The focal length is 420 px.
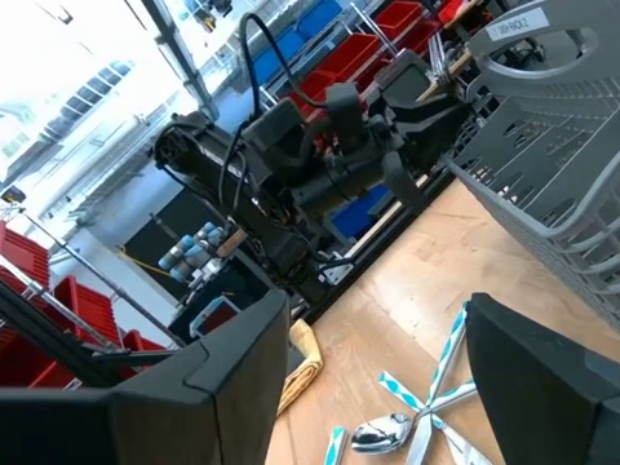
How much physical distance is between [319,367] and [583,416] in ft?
1.809

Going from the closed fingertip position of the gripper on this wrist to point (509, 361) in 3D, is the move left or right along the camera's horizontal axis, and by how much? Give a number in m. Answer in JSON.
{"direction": "right", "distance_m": 0.021}

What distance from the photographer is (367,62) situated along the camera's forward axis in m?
3.855

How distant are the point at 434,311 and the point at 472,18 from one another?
14.105ft

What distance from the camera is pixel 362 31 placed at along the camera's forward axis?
3.921 m

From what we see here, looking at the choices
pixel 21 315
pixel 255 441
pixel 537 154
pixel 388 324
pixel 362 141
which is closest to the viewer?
pixel 255 441

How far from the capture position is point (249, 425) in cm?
7.3

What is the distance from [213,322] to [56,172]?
7.675 feet

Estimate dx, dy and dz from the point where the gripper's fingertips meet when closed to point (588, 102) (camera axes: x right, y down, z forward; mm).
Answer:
(177, -110, 170)

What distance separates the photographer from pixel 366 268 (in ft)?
2.546

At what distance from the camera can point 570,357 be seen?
0.224ft

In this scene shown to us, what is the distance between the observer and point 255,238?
71.0 cm

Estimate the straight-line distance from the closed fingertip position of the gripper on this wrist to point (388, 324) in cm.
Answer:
45.3

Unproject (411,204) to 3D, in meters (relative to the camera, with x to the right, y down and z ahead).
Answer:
(0.092, -0.025, 0.374)

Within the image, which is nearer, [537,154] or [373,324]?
[537,154]

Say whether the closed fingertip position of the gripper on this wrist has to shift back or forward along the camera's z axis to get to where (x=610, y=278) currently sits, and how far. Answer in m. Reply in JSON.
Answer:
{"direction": "forward", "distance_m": 0.077}

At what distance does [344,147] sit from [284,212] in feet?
0.380

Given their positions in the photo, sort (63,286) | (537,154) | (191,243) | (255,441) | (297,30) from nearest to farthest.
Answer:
(255,441)
(537,154)
(63,286)
(191,243)
(297,30)

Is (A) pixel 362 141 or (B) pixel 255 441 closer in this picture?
(B) pixel 255 441

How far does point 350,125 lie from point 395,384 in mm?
261

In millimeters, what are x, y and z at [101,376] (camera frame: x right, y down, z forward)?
(-350, 243, 723)

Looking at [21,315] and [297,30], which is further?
[297,30]

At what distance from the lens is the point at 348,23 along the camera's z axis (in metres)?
3.906

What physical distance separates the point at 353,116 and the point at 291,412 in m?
0.392

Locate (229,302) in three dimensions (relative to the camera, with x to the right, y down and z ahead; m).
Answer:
(-0.526, 0.464, 2.796)

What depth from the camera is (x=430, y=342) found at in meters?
0.432

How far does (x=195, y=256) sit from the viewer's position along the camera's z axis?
2821 millimetres
